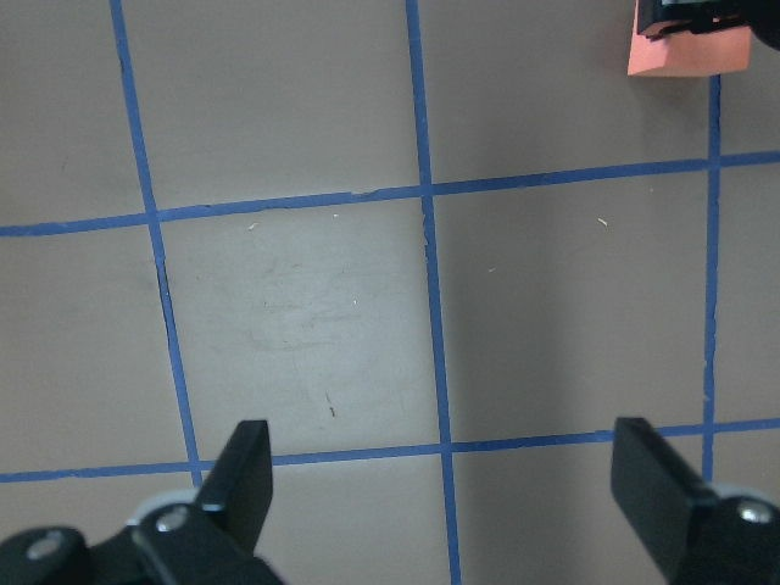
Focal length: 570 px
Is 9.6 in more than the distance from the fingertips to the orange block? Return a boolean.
false
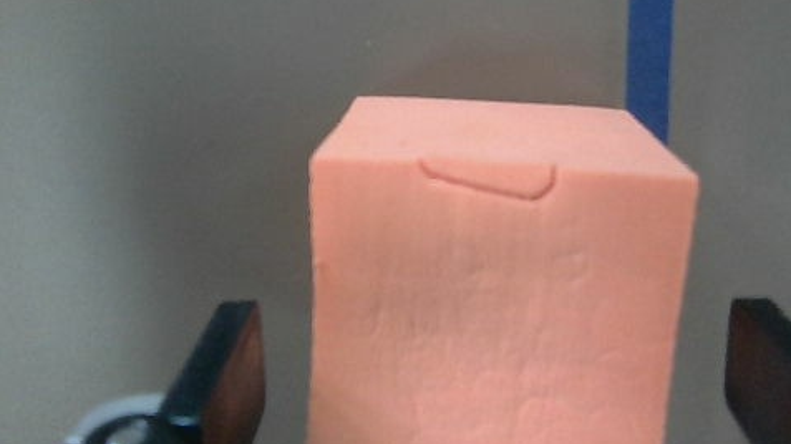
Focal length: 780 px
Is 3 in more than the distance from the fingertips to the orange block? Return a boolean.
true
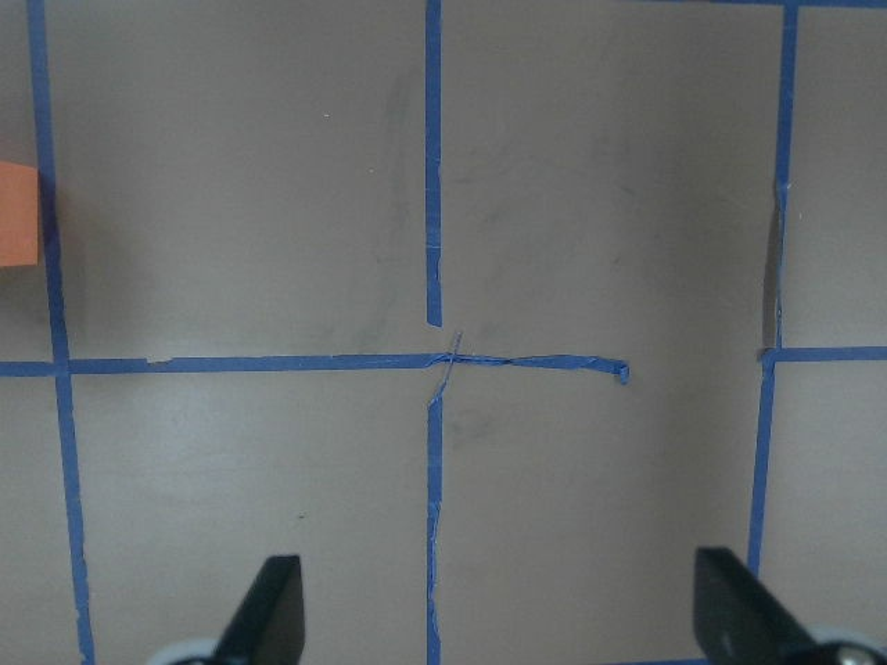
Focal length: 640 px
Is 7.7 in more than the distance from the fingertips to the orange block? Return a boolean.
false
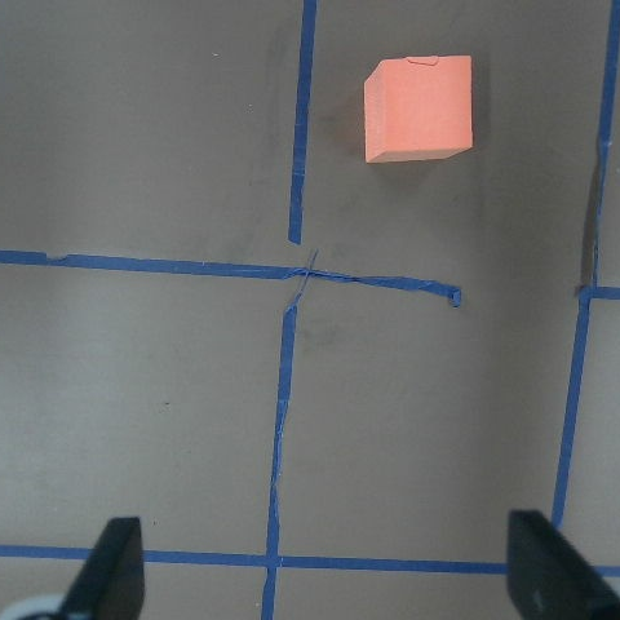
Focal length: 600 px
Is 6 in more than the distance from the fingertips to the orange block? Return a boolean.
false
